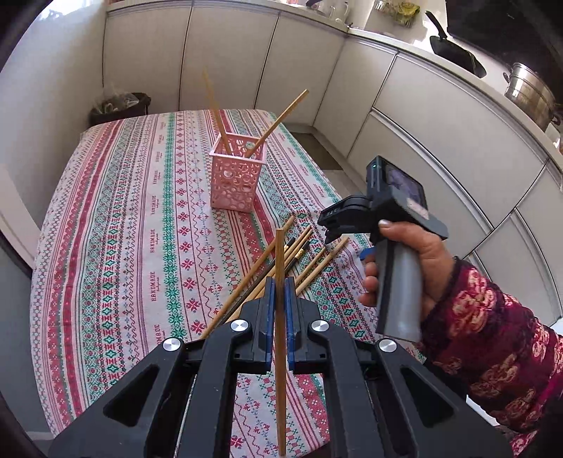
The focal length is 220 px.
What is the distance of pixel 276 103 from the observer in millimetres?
1038

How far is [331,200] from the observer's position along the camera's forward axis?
411mm

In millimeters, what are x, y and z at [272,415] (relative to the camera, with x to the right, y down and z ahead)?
(-10, 196, 168)

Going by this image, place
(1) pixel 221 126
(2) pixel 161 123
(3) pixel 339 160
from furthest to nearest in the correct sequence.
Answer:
(3) pixel 339 160
(2) pixel 161 123
(1) pixel 221 126

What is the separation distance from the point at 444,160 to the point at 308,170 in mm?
528

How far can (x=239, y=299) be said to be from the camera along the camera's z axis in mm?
250

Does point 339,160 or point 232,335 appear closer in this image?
point 232,335

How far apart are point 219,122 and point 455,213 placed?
74.8cm

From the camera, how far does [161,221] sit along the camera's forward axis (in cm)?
29.0

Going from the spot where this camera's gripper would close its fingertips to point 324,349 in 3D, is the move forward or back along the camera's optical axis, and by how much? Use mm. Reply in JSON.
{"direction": "back", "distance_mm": 62}

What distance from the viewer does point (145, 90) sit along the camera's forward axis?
0.69 m

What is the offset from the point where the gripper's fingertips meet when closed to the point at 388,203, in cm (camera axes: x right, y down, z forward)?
(9.2, -5.8, 3.9)

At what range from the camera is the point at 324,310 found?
0.27 metres

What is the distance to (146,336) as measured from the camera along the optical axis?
0.19 m

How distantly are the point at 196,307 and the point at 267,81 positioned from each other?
1.08 metres

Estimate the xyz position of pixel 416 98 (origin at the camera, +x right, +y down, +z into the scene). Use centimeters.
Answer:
(51.5, -50.3, 59.2)

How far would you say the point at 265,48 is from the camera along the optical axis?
753mm

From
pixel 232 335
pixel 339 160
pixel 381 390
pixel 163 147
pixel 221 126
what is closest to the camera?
pixel 381 390

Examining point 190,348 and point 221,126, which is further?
point 221,126

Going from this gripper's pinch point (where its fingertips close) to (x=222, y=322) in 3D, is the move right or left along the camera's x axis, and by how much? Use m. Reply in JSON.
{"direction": "left", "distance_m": 0.066}

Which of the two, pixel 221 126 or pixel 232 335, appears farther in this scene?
pixel 221 126

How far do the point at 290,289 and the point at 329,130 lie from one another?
120.5cm

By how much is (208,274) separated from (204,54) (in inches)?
38.13

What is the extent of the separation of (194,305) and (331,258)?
0.21m

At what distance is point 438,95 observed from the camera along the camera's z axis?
502 mm

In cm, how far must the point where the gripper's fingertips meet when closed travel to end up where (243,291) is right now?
14.3

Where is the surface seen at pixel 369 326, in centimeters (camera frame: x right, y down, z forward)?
(12.1, 13.2, 26.1)
